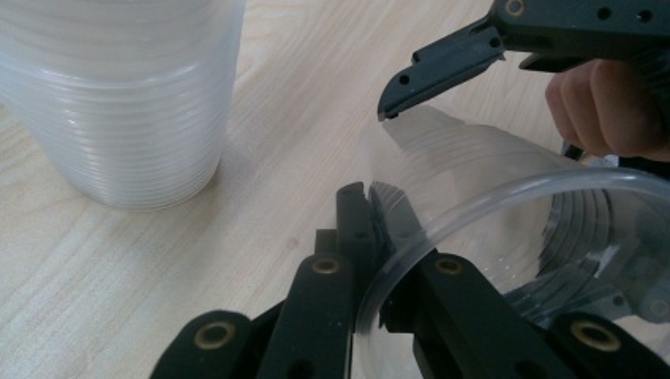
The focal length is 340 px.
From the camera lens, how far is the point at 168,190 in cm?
14.2

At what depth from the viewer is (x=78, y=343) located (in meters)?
0.128

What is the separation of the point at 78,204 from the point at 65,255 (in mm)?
22

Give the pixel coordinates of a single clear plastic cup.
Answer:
(506,206)

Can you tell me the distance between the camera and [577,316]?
0.195 ft

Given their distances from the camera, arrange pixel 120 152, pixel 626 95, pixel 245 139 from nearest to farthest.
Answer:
pixel 120 152 → pixel 626 95 → pixel 245 139

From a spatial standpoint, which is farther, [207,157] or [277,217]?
[277,217]

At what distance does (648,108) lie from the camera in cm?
13.5

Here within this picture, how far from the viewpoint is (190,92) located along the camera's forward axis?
0.095m

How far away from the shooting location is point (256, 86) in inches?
7.88

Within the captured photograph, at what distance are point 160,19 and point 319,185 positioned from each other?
128 mm

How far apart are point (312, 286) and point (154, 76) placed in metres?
0.062

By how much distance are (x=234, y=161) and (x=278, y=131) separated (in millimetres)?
32

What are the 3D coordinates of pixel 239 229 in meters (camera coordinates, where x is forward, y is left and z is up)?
(0.166, 0.046, -0.020)

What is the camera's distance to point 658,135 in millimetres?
138

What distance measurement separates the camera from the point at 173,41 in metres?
0.078

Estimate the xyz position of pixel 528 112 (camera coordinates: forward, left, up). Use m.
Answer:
(0.295, -0.170, 0.066)
